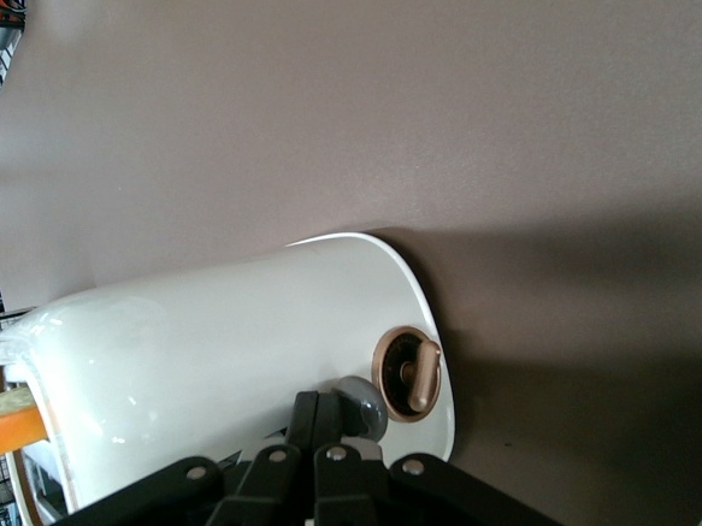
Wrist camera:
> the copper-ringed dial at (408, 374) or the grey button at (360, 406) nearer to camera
grey button
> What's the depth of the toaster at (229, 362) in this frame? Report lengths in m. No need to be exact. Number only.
0.15
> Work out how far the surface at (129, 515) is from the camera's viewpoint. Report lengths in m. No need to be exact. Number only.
0.09
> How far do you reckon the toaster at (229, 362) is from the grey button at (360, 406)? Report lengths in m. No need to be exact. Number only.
0.05
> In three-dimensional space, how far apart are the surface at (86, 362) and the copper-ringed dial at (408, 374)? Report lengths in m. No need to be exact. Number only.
0.12
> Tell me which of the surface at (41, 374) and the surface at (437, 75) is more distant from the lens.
surface at (437, 75)
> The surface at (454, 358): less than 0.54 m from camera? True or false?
true
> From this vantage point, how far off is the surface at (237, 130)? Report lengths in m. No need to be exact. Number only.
0.33
